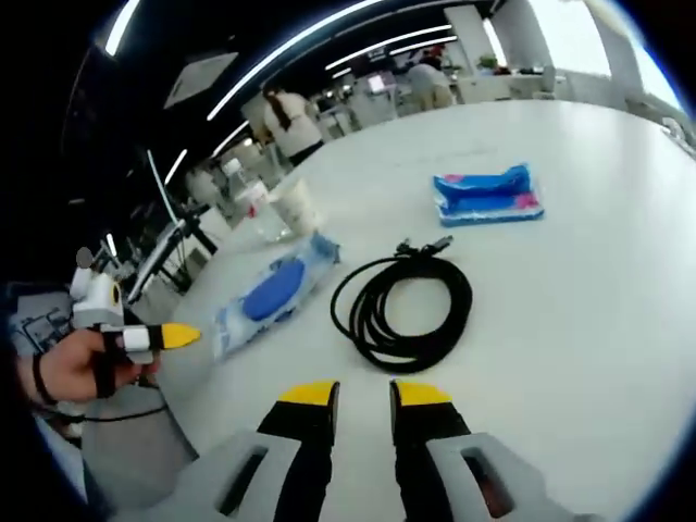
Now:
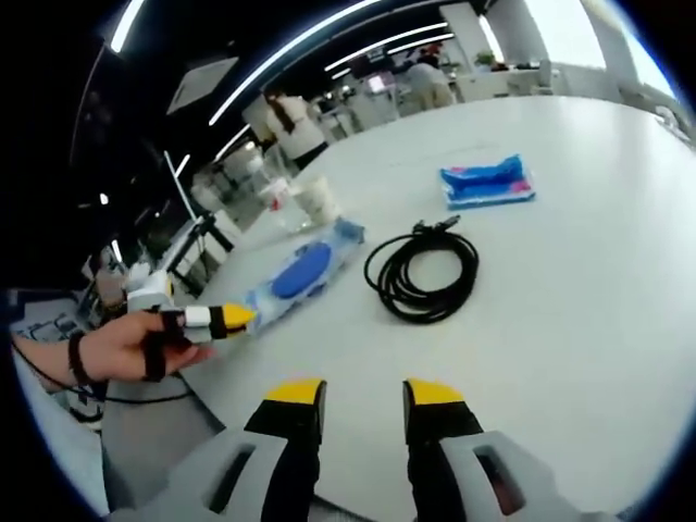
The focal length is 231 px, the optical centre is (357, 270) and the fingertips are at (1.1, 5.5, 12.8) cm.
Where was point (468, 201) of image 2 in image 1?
[464, 217]
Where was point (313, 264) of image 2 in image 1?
[286, 283]
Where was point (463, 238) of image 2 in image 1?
[454, 266]
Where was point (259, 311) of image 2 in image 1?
[228, 332]
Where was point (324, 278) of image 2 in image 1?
[293, 303]
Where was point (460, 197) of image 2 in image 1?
[455, 211]
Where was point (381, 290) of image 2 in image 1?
[352, 332]
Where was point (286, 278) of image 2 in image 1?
[257, 297]
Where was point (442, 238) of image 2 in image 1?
[429, 263]
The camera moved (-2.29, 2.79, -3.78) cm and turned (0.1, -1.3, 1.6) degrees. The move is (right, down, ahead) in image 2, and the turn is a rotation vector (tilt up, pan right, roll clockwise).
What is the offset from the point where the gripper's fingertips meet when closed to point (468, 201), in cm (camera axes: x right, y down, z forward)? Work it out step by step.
Same point in image 1: (464, 217)
Lens distortion: too large to triangulate
Depth by eye ≈ 26.4 cm
Right of the camera ≈ 14.3 cm
Down from the camera ≈ -8.9 cm
Offset = (right, down, depth) − fingertips = (14.3, -8.9, 26.4) − (1.1, 5.5, 12.8) = (13.2, -14.4, 13.6) cm
Between the fingers? no
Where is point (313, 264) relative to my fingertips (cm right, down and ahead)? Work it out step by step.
Same point in image 1: (286, 283)
Lens distortion: too large to triangulate
Depth by eye ≈ 32.1 cm
Right of the camera = (x − centre x) × depth / focal length = (313 − 357) × 32.1 / 231 = -6.1 cm
Down from the camera = (y − centre y) × depth / focal length = (264 − 270) × 32.1 / 231 = -0.8 cm
Offset = (right, down, depth) − fingertips = (-6.1, -0.8, 32.1) − (1.1, 5.5, 12.8) = (-7.2, -6.3, 19.3) cm
Between the fingers? no
